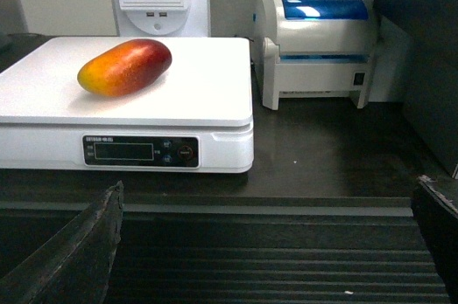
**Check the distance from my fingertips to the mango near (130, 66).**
The mango near (130, 66) is 33.9 centimeters away.

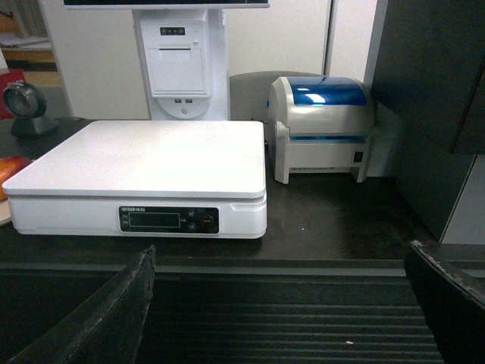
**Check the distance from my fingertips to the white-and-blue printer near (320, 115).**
The white-and-blue printer near (320, 115) is 44.9 centimeters away.

